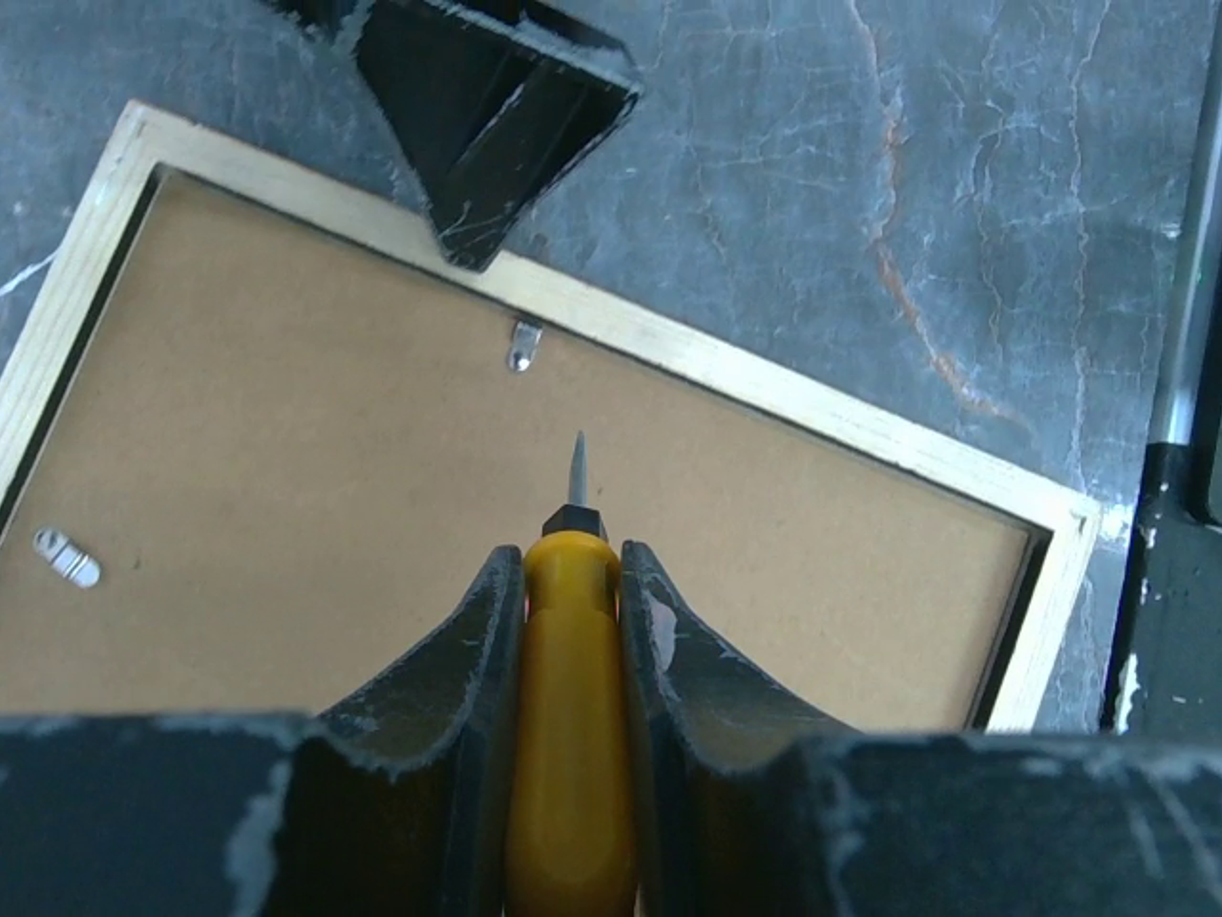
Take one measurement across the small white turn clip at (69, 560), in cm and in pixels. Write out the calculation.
Real size ≈ 2.3 cm
Edges: (36, 532), (96, 583)
Size in the image = √((96 - 36)² + (583 - 532)²) = 79 px
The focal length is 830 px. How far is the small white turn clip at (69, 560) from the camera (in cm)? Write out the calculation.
Depth = focal length · real size / size in the image = 830 · 2.3 / 79 = 24.2 cm
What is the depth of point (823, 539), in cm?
28.0
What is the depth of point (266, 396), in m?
0.25
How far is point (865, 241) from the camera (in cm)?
28.9
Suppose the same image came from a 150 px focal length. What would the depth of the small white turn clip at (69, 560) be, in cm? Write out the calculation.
Depth = focal length · real size / size in the image = 150 · 2.3 / 79 = 4.4 cm
